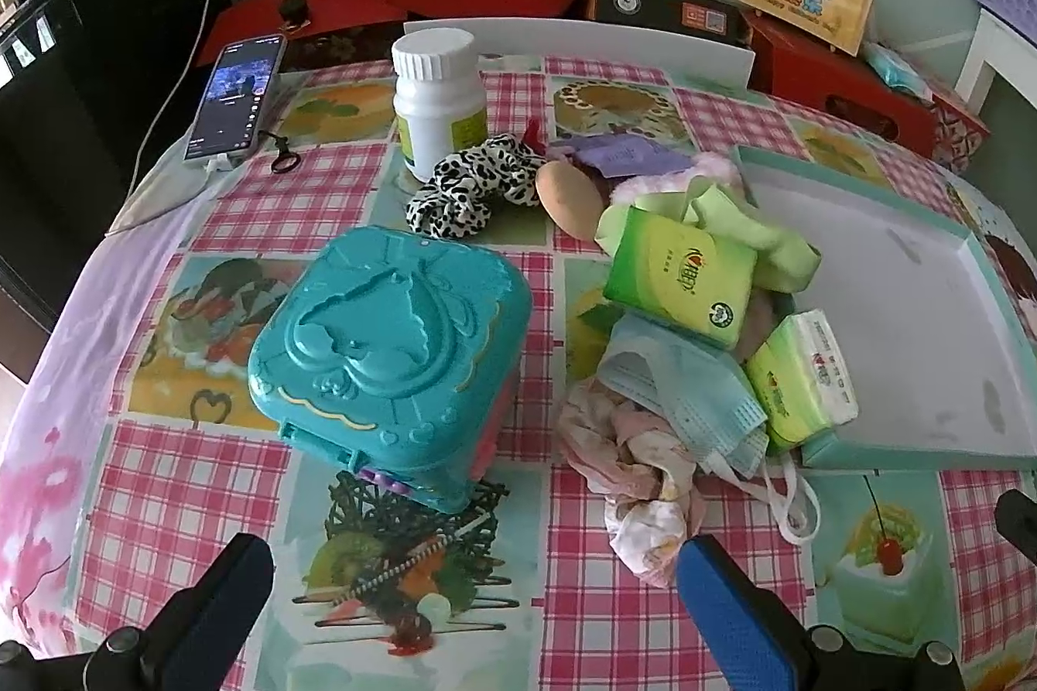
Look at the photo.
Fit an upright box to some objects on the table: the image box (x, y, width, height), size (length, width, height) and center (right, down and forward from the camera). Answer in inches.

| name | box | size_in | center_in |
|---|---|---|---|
| teal plastic toy box | [248, 227, 284, 285] | [3.1, 3.0, 3.3] | [-1.6, 0.7, 6.7] |
| pink scrunchie | [557, 378, 148, 210] | [3.4, 1.7, 0.9] | [1.8, 2.1, 7.3] |

